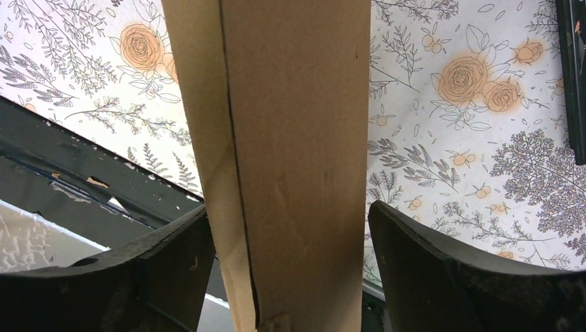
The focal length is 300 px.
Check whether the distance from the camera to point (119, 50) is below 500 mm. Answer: yes
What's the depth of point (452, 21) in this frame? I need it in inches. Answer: 9.7
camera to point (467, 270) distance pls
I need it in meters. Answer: 0.064
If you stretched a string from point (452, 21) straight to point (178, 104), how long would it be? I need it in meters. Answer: 0.254
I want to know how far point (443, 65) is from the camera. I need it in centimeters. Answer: 26.0
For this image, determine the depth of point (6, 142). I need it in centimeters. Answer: 31.1
